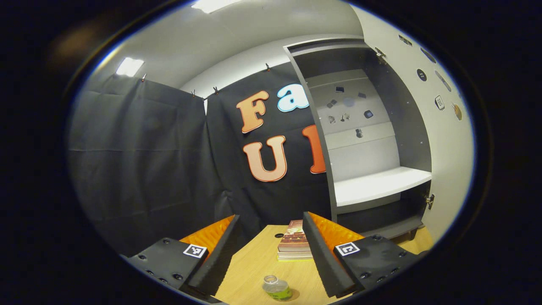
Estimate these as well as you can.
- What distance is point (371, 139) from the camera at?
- 49.7 cm.
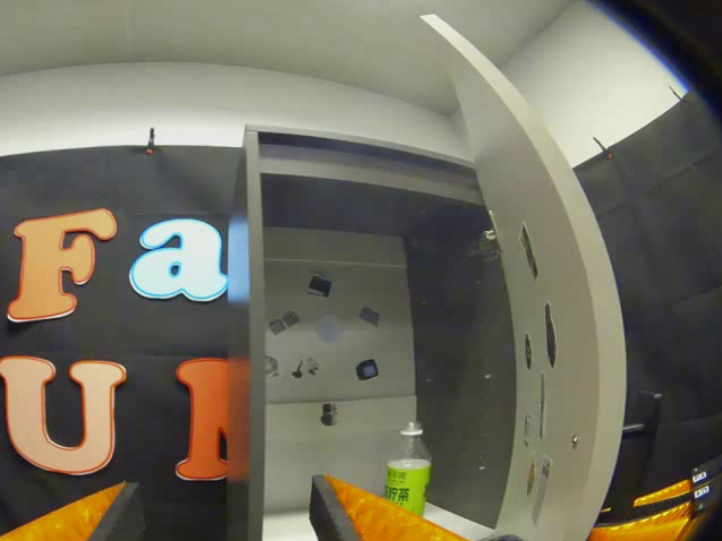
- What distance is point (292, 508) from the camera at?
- 51.0 cm.
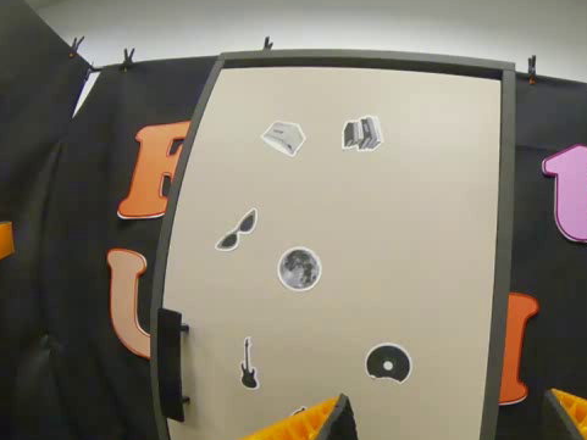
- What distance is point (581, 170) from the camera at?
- 77.5 cm.
